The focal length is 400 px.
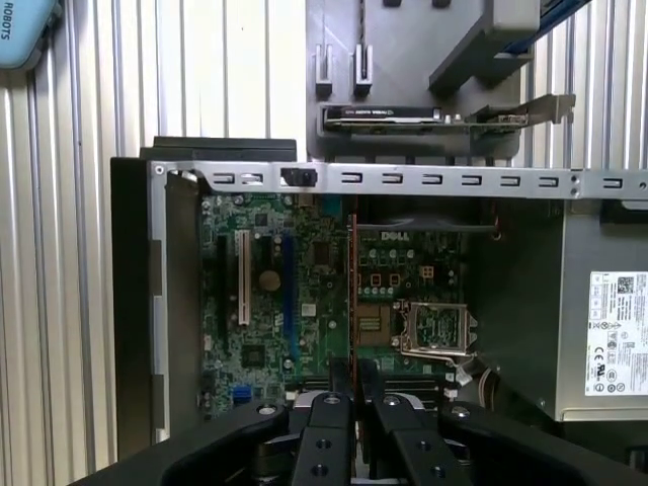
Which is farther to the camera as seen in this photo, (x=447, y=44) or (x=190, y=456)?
(x=447, y=44)

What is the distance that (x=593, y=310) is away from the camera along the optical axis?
24.4 centimetres

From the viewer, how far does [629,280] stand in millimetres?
244

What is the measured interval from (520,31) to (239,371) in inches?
13.81

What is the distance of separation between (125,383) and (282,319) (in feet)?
0.561

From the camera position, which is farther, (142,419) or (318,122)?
(318,122)

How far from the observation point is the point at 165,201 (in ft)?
0.725

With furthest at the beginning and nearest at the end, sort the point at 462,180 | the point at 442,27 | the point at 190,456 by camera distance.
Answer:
the point at 442,27, the point at 462,180, the point at 190,456

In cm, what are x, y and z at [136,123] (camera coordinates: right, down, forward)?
(-17.8, -11.8, 37.4)

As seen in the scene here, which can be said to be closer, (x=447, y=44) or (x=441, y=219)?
(x=441, y=219)

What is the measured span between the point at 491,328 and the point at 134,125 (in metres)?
0.370

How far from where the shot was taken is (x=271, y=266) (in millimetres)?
374

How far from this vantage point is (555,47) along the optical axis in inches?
15.31

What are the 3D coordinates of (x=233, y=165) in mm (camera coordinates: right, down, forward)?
(-49, -44, 213)

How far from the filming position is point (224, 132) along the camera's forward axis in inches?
14.89

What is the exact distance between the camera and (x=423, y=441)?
0.295 feet

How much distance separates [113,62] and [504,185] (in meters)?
0.361

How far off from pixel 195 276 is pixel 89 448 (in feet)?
0.682

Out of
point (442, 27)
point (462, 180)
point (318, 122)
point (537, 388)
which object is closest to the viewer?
point (462, 180)

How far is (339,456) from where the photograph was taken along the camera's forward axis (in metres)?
0.084

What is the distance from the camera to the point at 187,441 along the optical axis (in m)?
0.091

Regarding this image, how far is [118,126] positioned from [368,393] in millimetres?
360

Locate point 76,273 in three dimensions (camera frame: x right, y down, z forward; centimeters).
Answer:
(-23.8, 2.5, 38.0)
